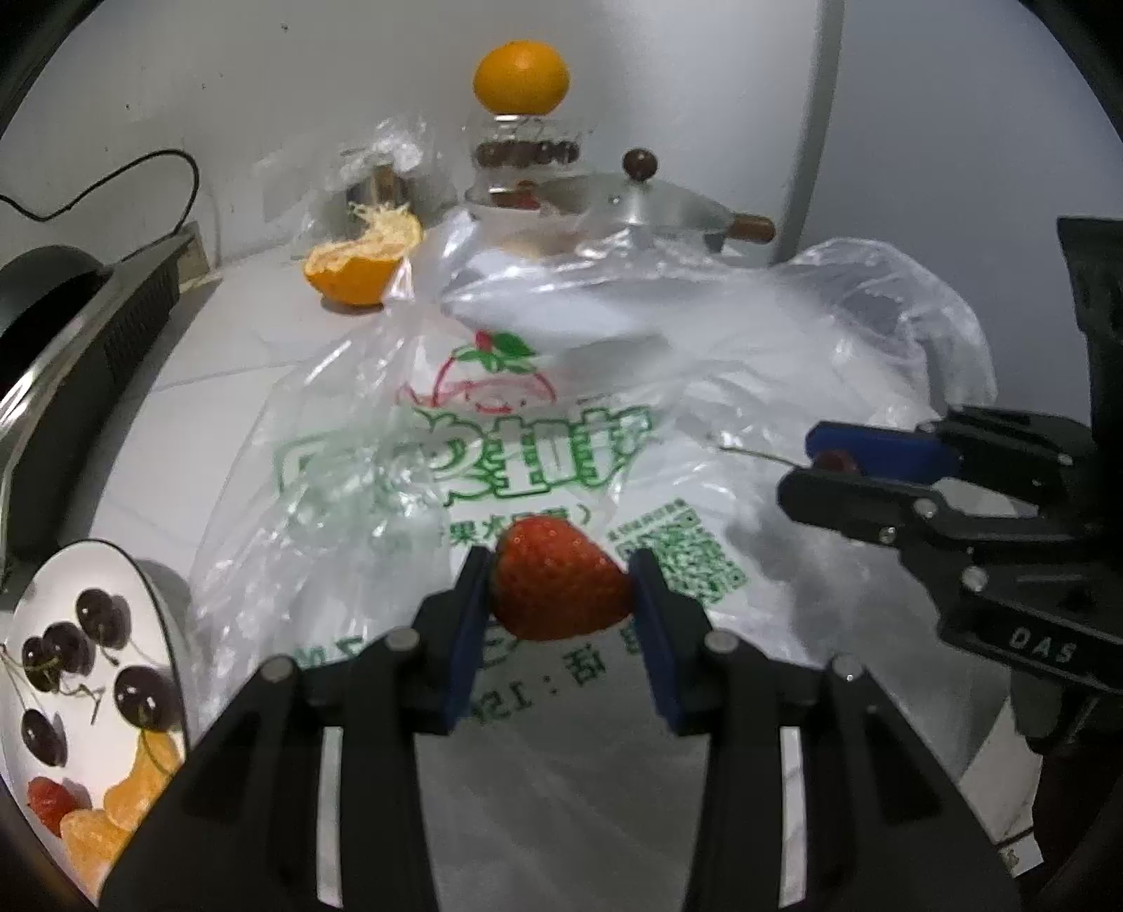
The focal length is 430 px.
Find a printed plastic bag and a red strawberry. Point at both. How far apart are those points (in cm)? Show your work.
Printed plastic bag: pixel (492, 450), depth ≈ 19.8 cm
Red strawberry: pixel (559, 586), depth ≈ 9.8 cm
Difference in the image plane ≈ 4.5 cm
Depth difference = 19.8 - 9.8 = 10.0 cm
Total distance = sqrt(difference in the image plane^2 + depth difference^2) = sqrt(4.5^2 + 10.0^2) = 11.0 cm
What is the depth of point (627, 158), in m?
0.278
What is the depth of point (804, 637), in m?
0.141
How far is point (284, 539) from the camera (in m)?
0.130
